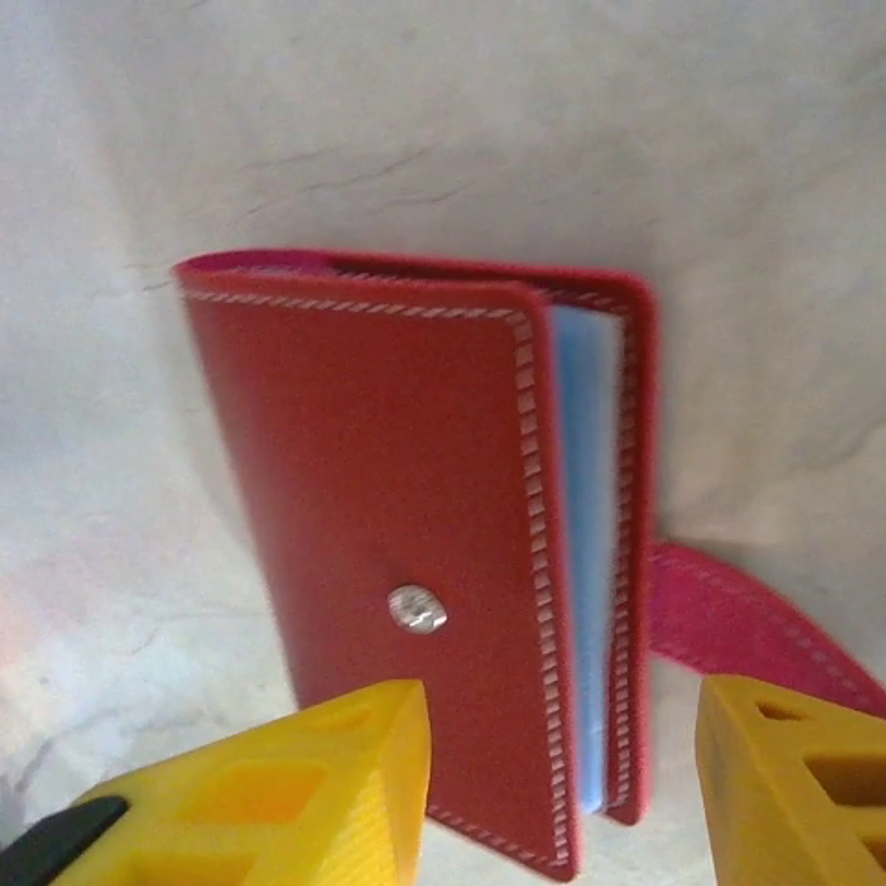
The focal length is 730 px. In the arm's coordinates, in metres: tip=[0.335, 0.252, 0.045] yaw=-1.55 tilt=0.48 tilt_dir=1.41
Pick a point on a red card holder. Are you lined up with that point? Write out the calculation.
Red card holder: at (383, 383)
Spot straight below the gripper: (629, 621)
Gap right in the picture ≈ -0.031 m
Gap up in the picture ≈ 0.039 m
Picture right, in the arm's axes = (cos(yaw), sin(yaw)) = (cos(-1.55), sin(-1.55)) = (0.021, -1.000)
Picture up, in the arm's axes = (-sin(yaw), cos(yaw)) = (1.000, 0.021)
Move = gap right × picture right + gap up × picture up = -0.031 × (0.021, -1.000) + 0.039 × (1.000, 0.021) = (0.038, 0.032) m
Target = tip + move = (0.335, 0.252) + (0.038, 0.032) = (0.373, 0.284) m
Length of the move = √(0.038² + 0.032²) = 0.050 m
Lined up (within 0.02 m)? 0.050 ≥ 0.02, so no
